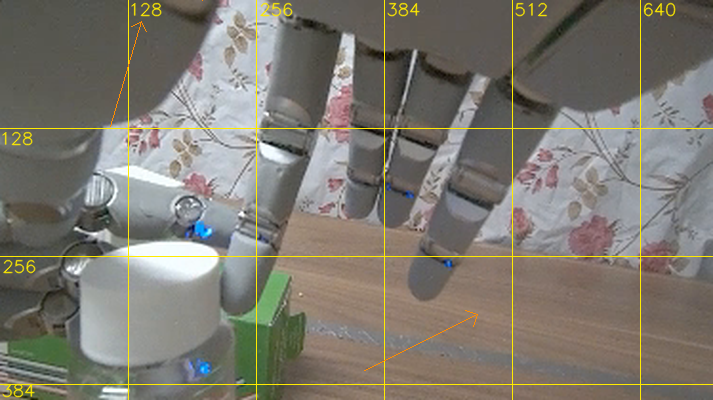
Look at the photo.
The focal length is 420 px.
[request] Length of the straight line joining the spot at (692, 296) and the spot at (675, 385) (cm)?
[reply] 22.2 centimetres
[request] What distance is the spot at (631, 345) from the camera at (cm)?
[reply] 42.8 centimetres
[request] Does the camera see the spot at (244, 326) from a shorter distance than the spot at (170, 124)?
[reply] yes
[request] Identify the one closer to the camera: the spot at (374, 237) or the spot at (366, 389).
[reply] the spot at (366, 389)
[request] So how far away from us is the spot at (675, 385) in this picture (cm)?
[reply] 38.1 centimetres
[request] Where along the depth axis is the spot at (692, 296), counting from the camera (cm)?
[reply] 54.7 centimetres
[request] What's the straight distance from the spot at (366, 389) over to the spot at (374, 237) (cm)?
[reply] 26.5 centimetres
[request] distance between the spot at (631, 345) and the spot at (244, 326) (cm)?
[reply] 37.4 centimetres
